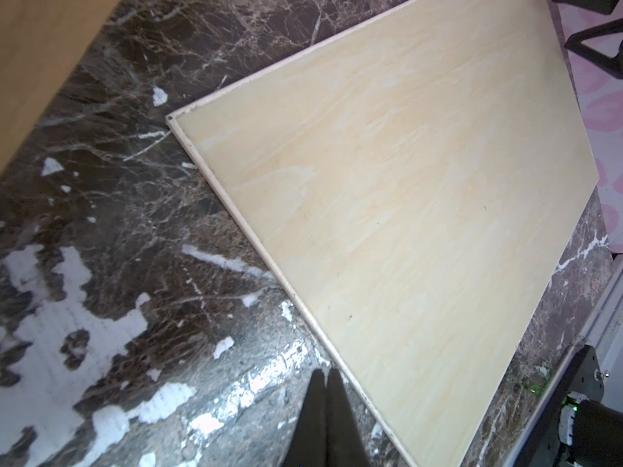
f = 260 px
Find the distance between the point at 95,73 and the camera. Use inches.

Around 4.8 in.

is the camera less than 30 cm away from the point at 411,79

Yep.

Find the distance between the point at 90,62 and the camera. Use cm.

Around 12.0 cm.

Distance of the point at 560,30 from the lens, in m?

Around 0.333 m.

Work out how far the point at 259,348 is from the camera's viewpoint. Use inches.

Around 5.8 in.

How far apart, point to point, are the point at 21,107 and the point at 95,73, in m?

Around 0.030 m.

